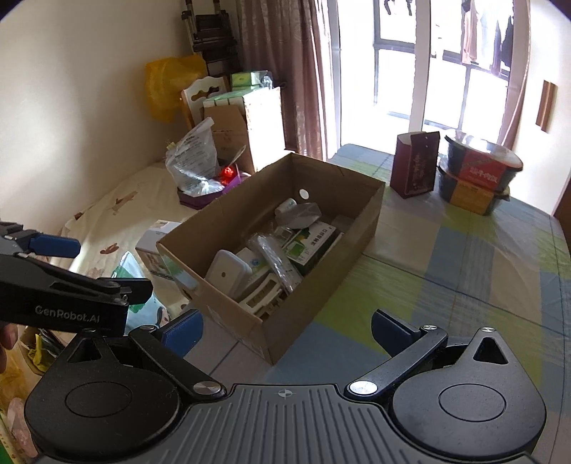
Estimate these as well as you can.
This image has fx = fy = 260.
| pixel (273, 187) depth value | 0.536 m |
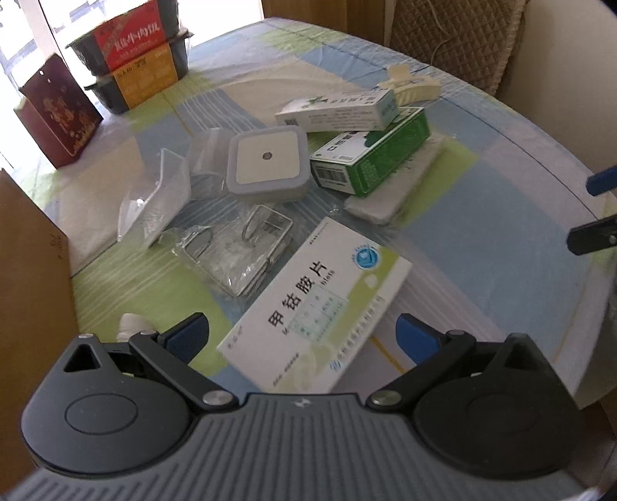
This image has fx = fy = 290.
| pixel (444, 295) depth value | 0.189 m |
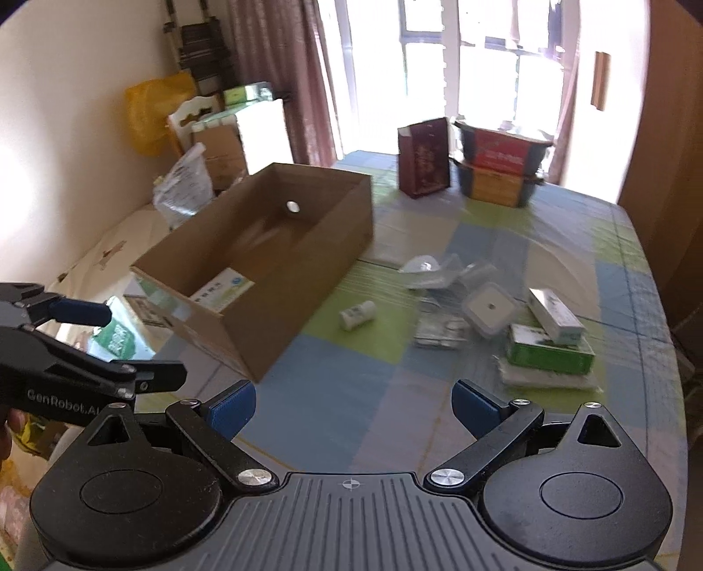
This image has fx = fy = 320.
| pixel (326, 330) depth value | 0.450 m |
